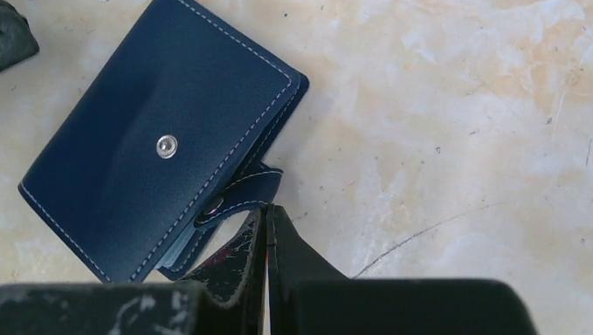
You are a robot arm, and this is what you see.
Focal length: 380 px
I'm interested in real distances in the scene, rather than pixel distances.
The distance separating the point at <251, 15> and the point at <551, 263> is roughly 7 in.
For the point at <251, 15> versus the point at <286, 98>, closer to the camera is the point at <286, 98>.
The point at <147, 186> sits 6 in from the camera.
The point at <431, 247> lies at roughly 7 in from the camera.
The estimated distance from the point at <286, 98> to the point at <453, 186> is 3 in.
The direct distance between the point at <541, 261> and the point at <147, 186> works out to 7 in.
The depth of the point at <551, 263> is 7 in.
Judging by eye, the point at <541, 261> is 7 in from the camera.
